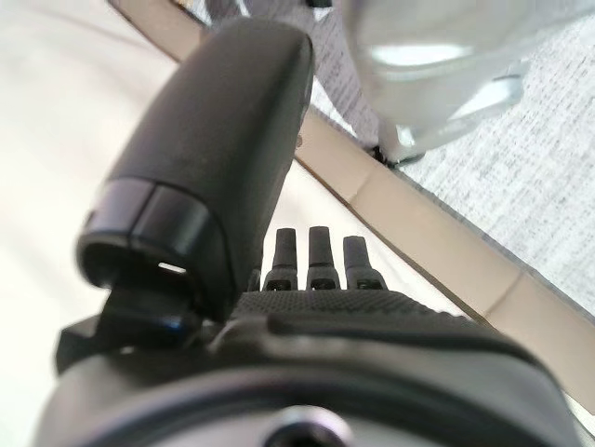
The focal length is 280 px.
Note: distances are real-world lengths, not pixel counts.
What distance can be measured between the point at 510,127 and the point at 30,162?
2.453 feet

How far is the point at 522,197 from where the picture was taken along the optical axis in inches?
22.03

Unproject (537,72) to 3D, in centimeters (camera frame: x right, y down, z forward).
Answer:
(49.4, -28.1, 52.3)

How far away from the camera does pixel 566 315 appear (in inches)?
13.13

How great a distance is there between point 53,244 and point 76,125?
10.4 cm

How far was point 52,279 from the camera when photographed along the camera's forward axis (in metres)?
0.231

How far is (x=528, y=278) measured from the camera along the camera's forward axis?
342mm

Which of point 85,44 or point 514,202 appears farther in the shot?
point 514,202

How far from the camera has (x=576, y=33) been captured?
1.629 ft

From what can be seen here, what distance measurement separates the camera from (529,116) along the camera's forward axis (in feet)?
1.763

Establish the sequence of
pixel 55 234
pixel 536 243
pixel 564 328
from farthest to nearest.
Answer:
pixel 536 243 → pixel 564 328 → pixel 55 234

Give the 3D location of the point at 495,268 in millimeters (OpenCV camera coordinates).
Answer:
(269, 58, 344)

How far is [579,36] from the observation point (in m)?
0.497

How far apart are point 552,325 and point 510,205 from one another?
31.8 centimetres

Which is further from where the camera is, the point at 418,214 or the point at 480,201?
the point at 480,201

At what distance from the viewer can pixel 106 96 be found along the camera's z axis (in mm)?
259

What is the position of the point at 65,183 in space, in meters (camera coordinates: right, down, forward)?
(-0.176, -0.031, 0.236)

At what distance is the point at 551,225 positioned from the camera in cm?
55.2

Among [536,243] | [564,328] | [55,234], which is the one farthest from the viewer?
[536,243]

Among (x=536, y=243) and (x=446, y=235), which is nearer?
(x=446, y=235)

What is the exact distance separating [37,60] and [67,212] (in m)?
0.158

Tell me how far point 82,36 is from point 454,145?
63.6 cm
